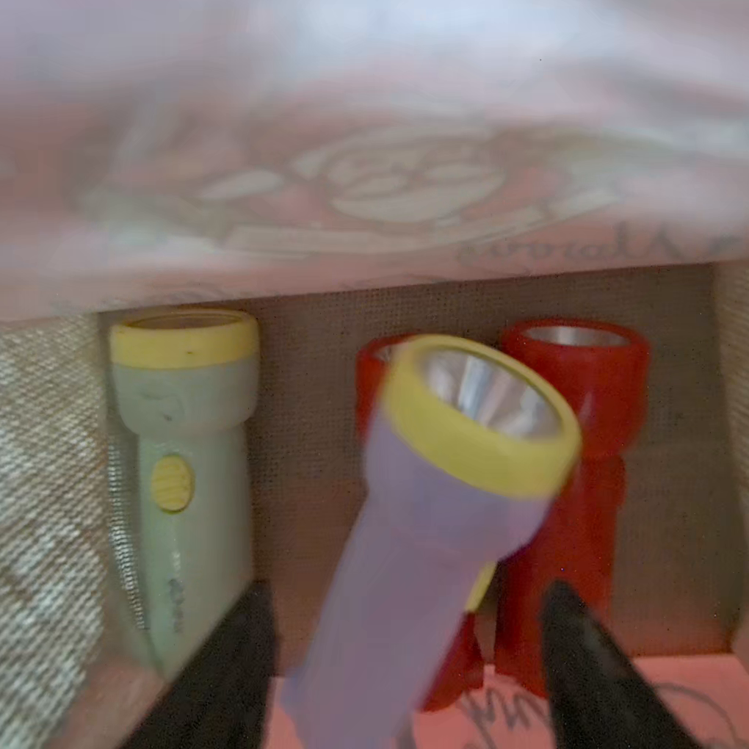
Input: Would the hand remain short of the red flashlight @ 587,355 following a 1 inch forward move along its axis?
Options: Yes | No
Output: Yes
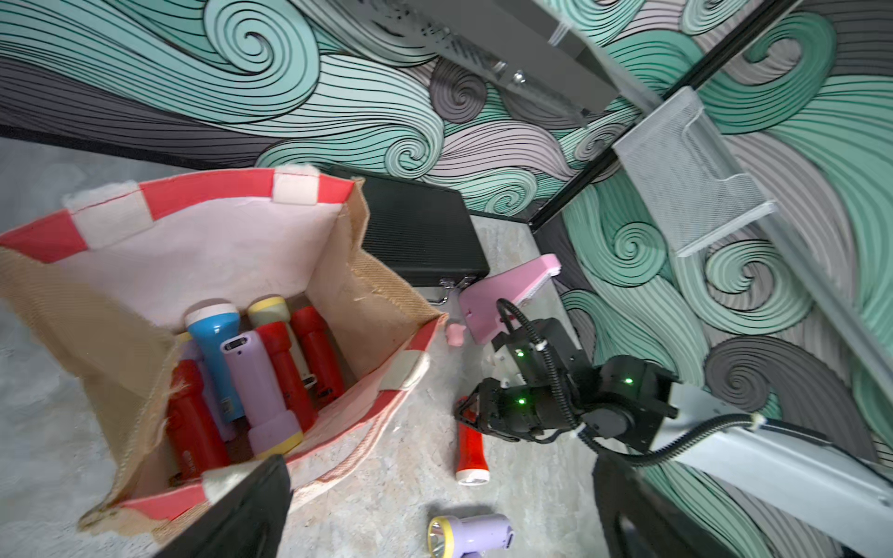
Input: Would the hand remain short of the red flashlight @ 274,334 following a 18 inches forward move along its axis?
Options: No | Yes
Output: No
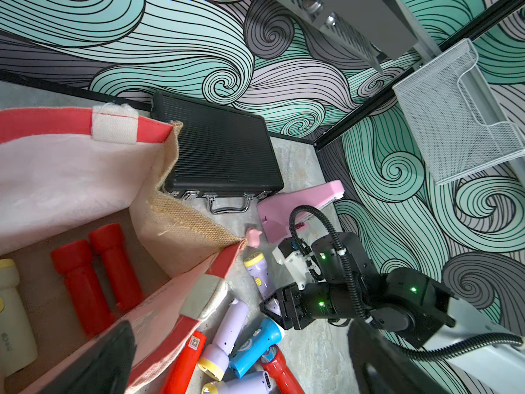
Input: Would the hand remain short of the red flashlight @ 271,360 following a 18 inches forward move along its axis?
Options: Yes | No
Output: No
